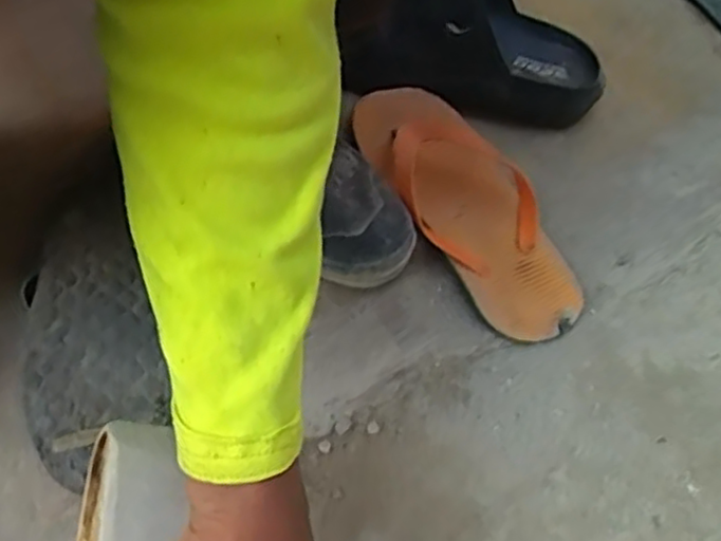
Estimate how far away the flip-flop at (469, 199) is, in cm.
53.3
